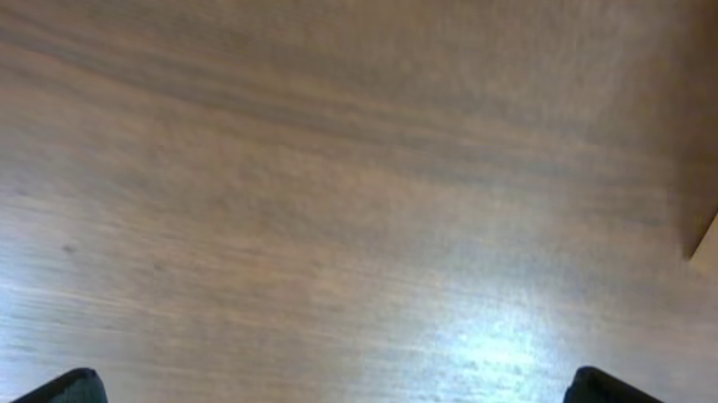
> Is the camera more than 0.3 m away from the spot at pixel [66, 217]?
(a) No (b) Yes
a
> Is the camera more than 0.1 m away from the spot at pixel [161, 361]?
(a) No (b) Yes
b
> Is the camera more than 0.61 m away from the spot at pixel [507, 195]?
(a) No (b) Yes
a
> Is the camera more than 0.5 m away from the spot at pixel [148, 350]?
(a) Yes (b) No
b
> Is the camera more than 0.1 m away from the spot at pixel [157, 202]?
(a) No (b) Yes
b
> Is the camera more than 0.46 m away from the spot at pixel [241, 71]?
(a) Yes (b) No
b
